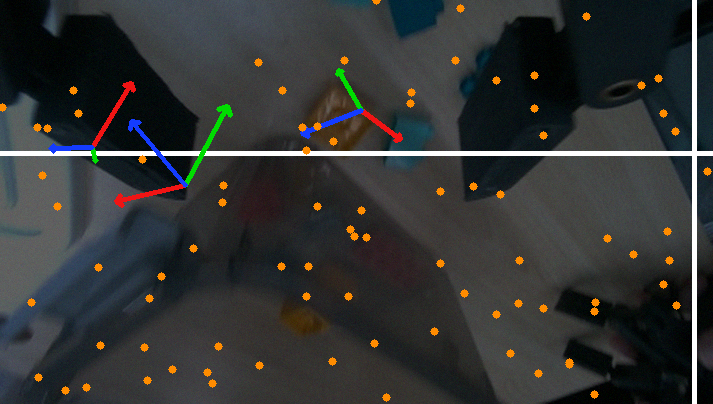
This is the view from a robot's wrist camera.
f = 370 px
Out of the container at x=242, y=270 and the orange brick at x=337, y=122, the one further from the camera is the orange brick.
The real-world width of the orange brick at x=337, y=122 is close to 3 centimeters.
